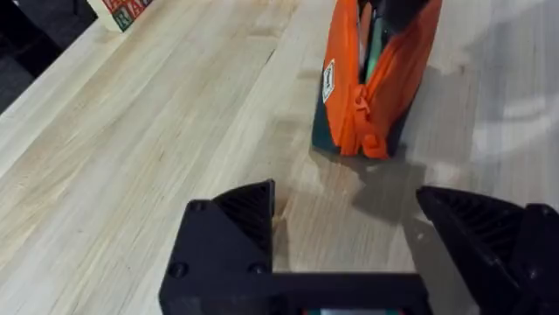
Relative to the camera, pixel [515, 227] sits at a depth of 15.6 centimetres.
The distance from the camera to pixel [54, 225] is 31.1 centimetres.
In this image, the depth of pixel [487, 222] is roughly 16.3 centimetres.
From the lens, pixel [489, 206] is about 17.0 centimetres away.
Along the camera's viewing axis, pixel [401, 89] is 22.9 centimetres out.
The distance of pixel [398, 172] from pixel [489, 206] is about 11.0 centimetres.
